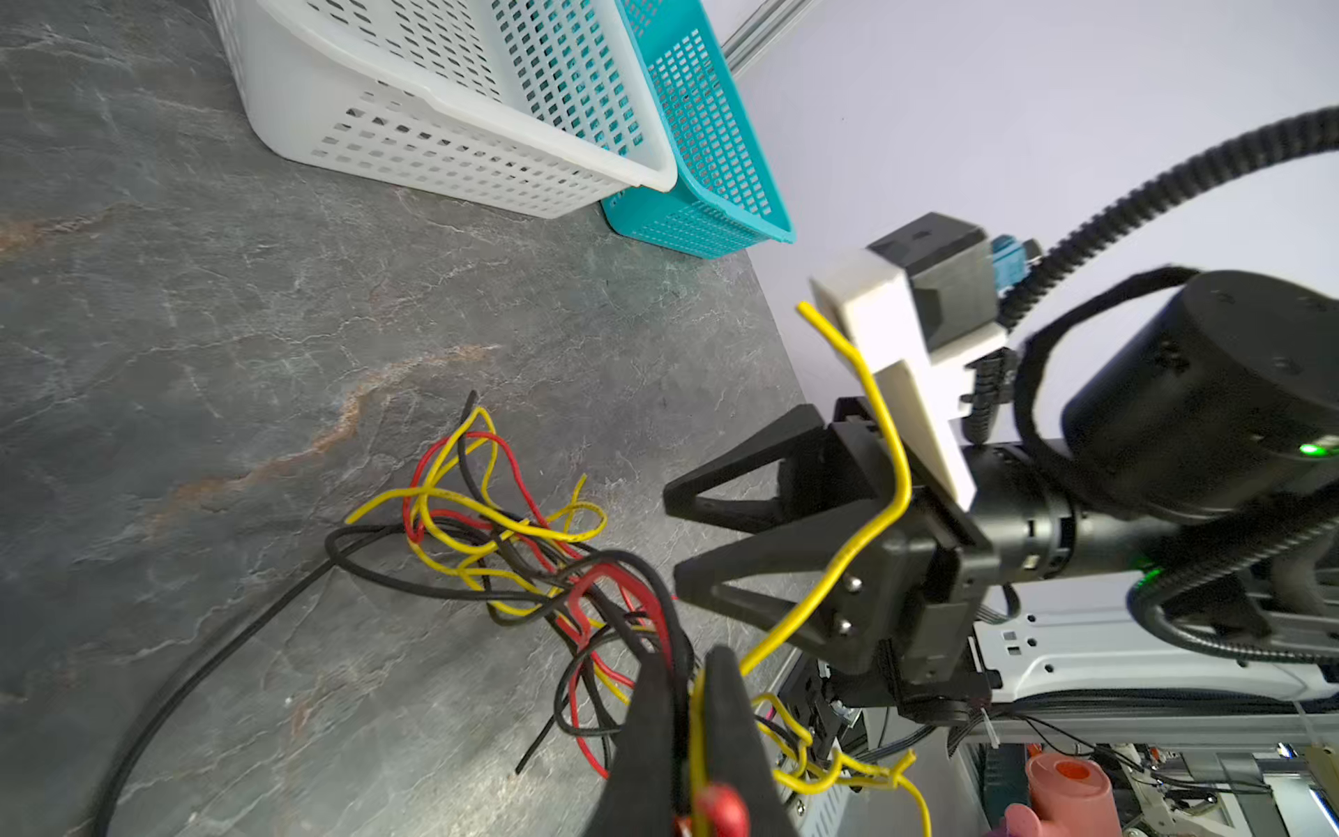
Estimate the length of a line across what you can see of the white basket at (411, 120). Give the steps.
Physical size ≈ 24.6 cm
Opposite edges: (245, 108), (657, 108)
Size in pixels = 657 - 245 = 412 px
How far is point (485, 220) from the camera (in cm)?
33.4
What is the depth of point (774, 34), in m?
0.725
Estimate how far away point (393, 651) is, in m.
0.206
